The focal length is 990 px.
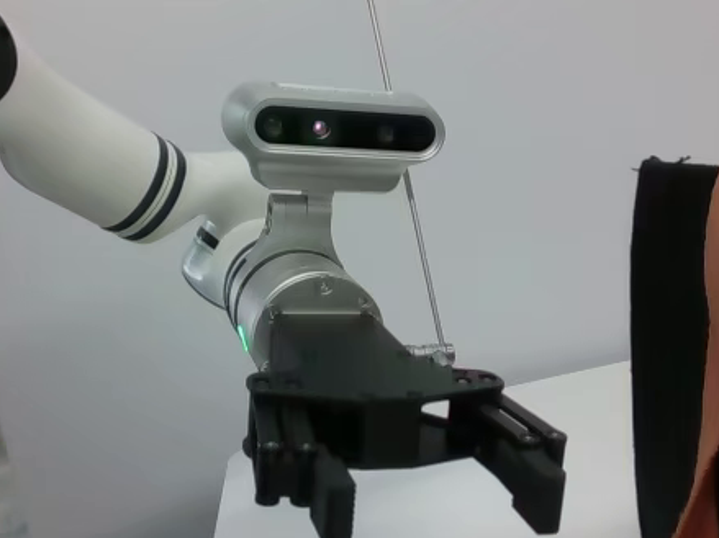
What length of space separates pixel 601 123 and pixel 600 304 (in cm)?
14.9

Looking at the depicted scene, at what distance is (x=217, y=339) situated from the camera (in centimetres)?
81.2

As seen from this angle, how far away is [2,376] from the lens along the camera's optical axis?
804mm

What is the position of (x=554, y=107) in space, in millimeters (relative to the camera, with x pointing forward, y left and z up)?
(793, -154, 129)

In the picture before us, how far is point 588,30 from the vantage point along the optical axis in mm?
784

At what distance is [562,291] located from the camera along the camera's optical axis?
821 mm

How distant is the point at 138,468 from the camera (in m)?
0.826

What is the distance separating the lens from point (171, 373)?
81.3cm

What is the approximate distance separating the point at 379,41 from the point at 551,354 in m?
0.293

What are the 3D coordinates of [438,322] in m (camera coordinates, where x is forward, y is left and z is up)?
(0.814, -0.064, -0.044)

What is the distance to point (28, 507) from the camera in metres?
0.825

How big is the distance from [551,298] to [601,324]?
0.160ft

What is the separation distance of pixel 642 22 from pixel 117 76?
412 mm

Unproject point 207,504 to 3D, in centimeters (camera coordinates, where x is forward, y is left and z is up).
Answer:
(83.6, 12.8, -19.9)

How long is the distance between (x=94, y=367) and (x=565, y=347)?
389mm

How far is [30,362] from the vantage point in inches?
31.61

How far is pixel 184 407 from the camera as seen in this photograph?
2.688ft

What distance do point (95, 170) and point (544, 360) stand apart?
48.2 centimetres
